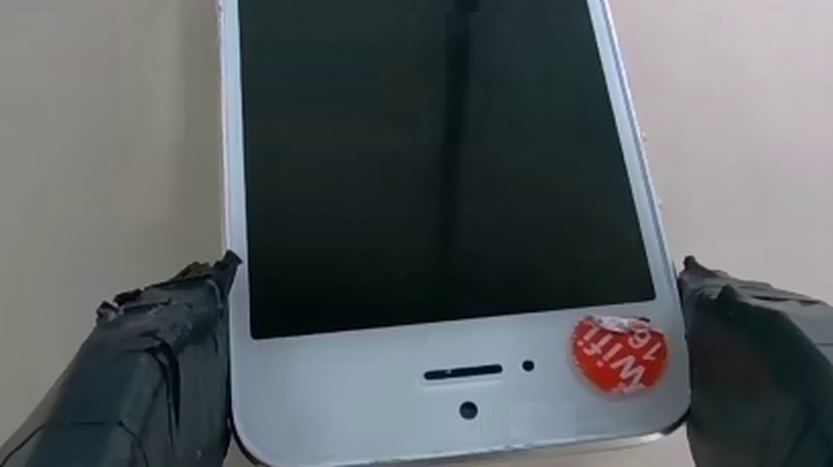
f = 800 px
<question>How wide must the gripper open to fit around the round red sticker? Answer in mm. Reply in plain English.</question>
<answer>Best guess: 11mm.</answer>
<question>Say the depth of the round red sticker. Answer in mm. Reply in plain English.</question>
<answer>Roughly 95mm.</answer>
